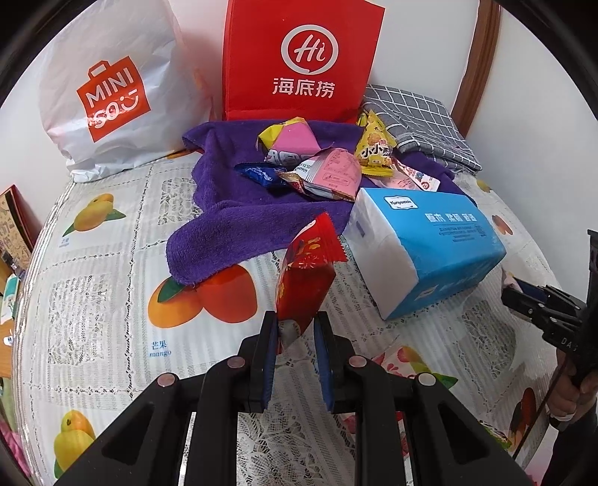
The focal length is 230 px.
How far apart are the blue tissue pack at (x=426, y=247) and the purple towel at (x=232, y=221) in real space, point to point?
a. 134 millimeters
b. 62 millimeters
a.
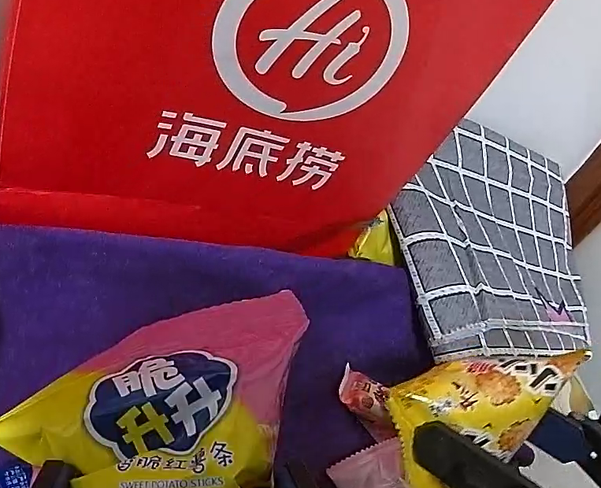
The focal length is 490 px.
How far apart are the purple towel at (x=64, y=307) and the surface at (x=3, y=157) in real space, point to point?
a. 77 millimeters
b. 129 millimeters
a.
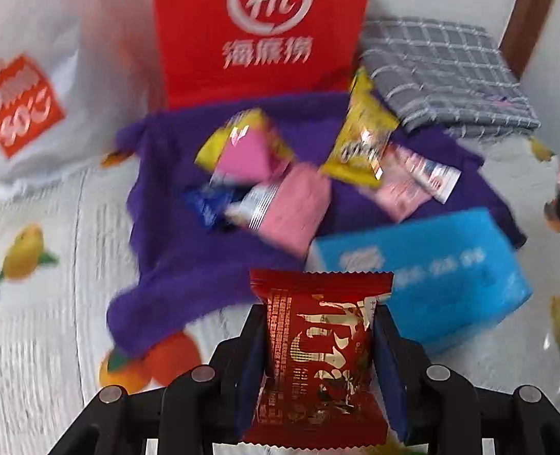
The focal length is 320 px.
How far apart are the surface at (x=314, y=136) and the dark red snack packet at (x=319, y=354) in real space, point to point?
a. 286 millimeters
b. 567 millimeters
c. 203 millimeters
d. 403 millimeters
a.
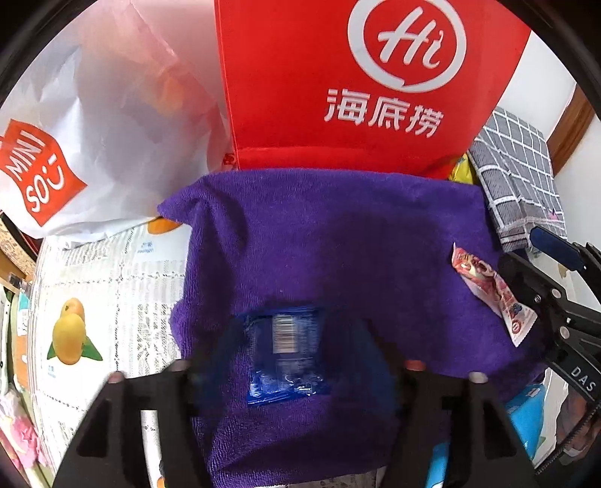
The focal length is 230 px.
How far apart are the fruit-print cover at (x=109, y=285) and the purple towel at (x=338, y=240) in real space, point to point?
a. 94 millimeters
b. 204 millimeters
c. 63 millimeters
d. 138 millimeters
b.
